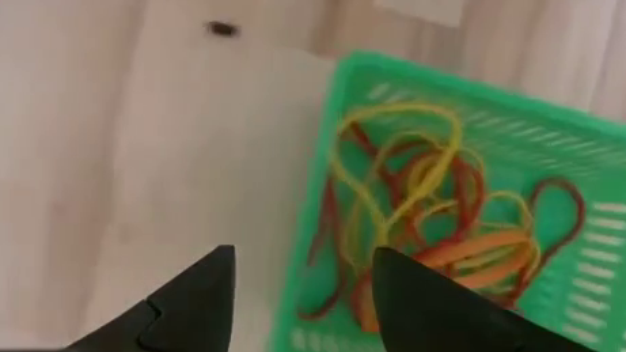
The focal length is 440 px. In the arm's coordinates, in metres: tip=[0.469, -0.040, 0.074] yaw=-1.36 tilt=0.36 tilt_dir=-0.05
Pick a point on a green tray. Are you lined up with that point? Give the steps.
Green tray: pixel (617, 294)
Where the gripper would land: (278, 228)
Offset right in the picture ≈ 0.138 m
Offset up in the picture ≈ -0.025 m
Picture right, in the arm's axes = (cos(yaw), sin(yaw)) = (cos(-1.36), sin(-1.36)) = (0.209, -0.978)
Picture up, in the arm's axes = (-sin(yaw), cos(yaw)) = (0.978, 0.209)
Move = offset right · picture right + offset up · picture up = 0.138 · (0.209, -0.978) + (-0.025) · (0.978, 0.209) = (0.004, -0.140) m
New position = tip + move = (0.469, -0.040) + (0.004, -0.140) = (0.473, -0.180) m
Length of the move = √(0.004² + (-0.140)²) = 0.140 m
Lined up (within 0.02 m)? 0.140 ≥ 0.02, so no
